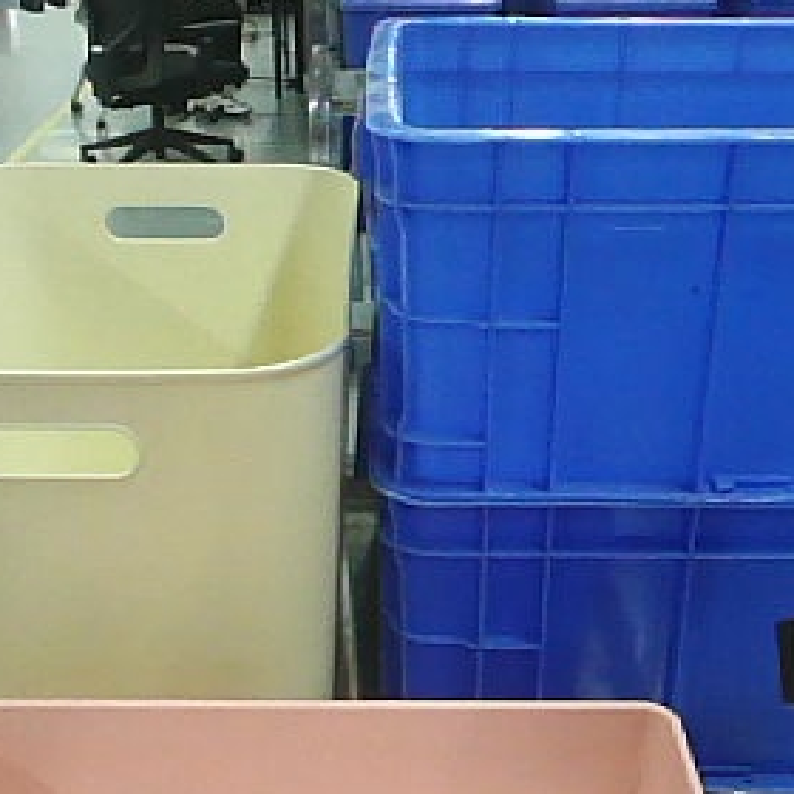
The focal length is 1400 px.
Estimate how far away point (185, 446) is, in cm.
58.1
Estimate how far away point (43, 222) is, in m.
0.90
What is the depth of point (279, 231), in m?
0.90
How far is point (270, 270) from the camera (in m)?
0.91
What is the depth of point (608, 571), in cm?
63.5
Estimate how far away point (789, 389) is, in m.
0.60
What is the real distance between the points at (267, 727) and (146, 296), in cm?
42.0
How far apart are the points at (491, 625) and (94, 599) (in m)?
0.18
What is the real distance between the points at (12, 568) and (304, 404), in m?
0.15
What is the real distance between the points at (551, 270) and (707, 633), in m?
0.19
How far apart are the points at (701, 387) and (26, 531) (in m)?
0.29
